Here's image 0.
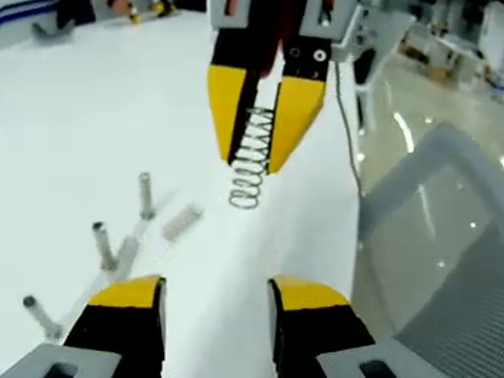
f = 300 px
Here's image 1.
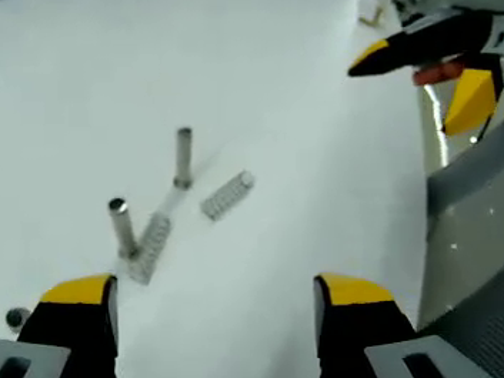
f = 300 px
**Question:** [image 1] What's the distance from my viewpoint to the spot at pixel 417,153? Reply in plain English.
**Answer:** Looking through the camera, the spot at pixel 417,153 is about 13.9 inches away.

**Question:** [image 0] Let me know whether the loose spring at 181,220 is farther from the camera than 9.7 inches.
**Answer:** Yes.

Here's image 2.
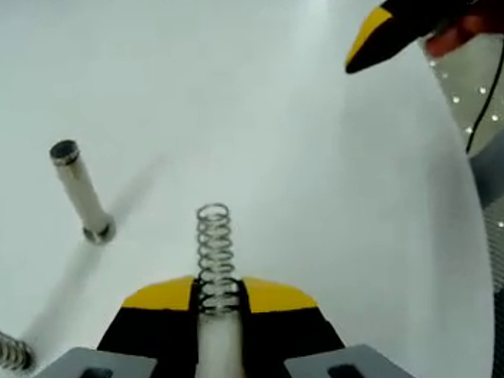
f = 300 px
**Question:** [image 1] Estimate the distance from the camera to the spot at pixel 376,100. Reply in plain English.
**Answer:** The z-distance from the camera to the spot at pixel 376,100 is 16.7 inches.

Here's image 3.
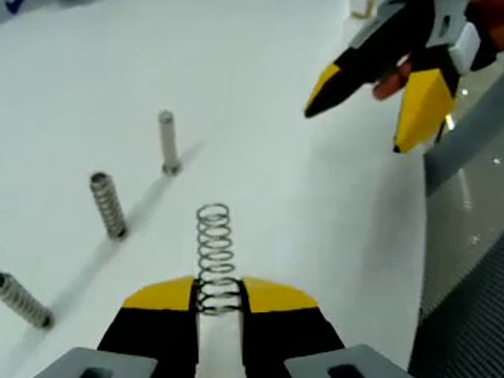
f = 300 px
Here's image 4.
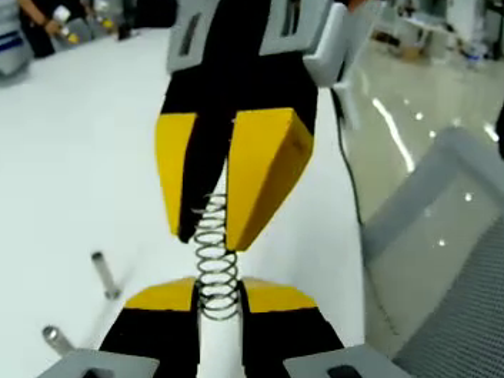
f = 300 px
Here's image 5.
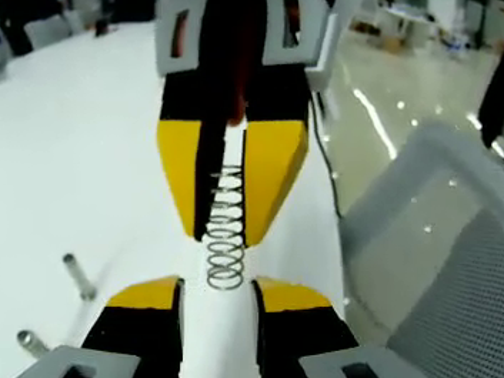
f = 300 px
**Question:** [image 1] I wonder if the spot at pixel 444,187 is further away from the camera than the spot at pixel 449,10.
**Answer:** Yes.

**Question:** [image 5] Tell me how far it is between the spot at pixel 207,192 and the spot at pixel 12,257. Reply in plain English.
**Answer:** Measured in 3D, the distance from the spot at pixel 207,192 to the spot at pixel 12,257 is 11.2 inches.

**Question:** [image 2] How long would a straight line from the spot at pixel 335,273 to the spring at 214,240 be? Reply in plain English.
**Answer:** The real-world distance between the spot at pixel 335,273 and the spring at 214,240 is approximately 2.4 inches.

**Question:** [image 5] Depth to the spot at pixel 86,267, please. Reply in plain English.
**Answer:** From the lens, the spot at pixel 86,267 is about 10.5 inches away.

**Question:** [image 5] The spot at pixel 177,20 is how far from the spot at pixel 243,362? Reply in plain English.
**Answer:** The 3D distance between the spot at pixel 243,362 and the spot at pixel 177,20 comes to 9.4 inches.

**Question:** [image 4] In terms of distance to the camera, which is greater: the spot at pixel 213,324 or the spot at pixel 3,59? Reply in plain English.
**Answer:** Of the spot at pixel 213,324 and the spot at pixel 3,59, the one sitting further away is the spot at pixel 3,59.

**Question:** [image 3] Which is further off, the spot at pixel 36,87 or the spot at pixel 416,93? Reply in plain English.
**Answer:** Out of the spot at pixel 36,87 and the spot at pixel 416,93, the one further from the camera is the spot at pixel 36,87.

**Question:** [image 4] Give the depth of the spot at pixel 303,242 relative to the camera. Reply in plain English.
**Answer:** From the lens, the spot at pixel 303,242 is about 13.1 inches away.

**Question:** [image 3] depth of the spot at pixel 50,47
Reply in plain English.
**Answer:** The picture puts the spot at pixel 50,47 at a depth of 18.1 inches.

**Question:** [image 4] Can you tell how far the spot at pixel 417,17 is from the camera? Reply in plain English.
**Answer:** The range from the camera to the spot at pixel 417,17 is 183.5 inches.

